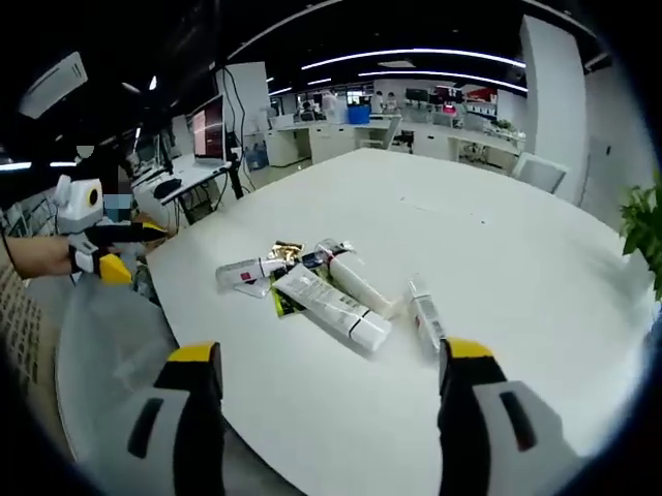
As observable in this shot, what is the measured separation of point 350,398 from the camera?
19.3cm

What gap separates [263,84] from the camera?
3.64 meters

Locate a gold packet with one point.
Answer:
(282,252)

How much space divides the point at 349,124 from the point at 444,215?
2.60 m

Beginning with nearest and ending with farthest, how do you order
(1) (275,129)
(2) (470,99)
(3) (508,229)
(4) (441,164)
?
1. (3) (508,229)
2. (4) (441,164)
3. (1) (275,129)
4. (2) (470,99)

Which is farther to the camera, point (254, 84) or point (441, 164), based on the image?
point (254, 84)

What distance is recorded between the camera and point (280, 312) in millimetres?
301

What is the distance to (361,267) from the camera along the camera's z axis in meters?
0.32

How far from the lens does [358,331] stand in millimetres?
238

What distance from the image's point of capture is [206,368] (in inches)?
2.87

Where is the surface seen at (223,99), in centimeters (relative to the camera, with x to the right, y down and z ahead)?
(-32.3, -45.2, 49.6)

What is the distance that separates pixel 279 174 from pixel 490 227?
3.44 m

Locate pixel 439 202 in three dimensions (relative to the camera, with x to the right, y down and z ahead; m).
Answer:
(0.304, -0.125, 0.540)

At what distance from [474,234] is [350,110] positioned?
2.82 metres

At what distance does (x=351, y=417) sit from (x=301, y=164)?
394.8cm

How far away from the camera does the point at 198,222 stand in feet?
1.97

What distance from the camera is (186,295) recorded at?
1.128 feet

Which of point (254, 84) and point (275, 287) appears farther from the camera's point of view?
point (254, 84)
